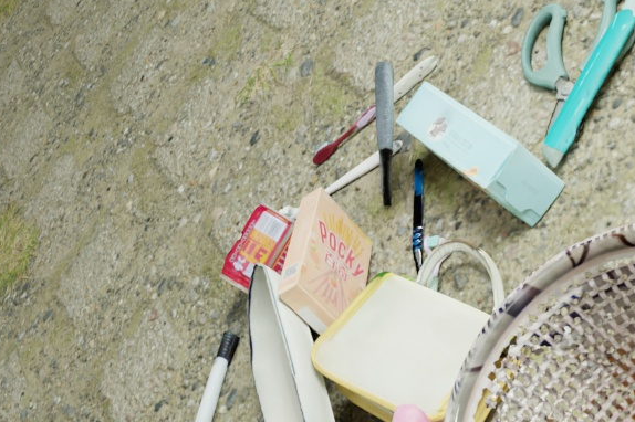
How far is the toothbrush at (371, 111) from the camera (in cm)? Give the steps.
Edge pixels: (313, 163), (435, 58)
Physical size across the line of sight ≈ 17.9 cm
Size in the image = sqrt((435 - 313)^2 + (163 - 58)^2) = 161 px
Focal length ≈ 1020 px
Depth = focal length * physical size / size in the image = 1020 * 17.9 / 161 = 113.4 cm
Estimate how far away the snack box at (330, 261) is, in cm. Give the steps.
Edge pixels: (354, 222), (281, 301)
Physical size across the line of sight ≈ 10.2 cm
Size in the image = sqrt((354 - 281)^2 + (301 - 222)^2) = 108 px
Depth = focal length * physical size / size in the image = 1020 * 10.2 / 108 = 96.3 cm
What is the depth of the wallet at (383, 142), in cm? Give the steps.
Edge pixels: (384, 60), (384, 205)
Physical size across the line of sight ≈ 14.3 cm
Size in the image = 205 - 60 = 145 px
Depth = focal length * physical size / size in the image = 1020 * 14.3 / 145 = 100.6 cm
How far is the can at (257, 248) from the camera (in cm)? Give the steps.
Edge pixels: (281, 214), (238, 287)
Physical size across the line of sight ≈ 9.3 cm
Size in the image = sqrt((281 - 238)^2 + (287 - 214)^2) = 85 px
Depth = focal length * physical size / size in the image = 1020 * 9.3 / 85 = 111.6 cm
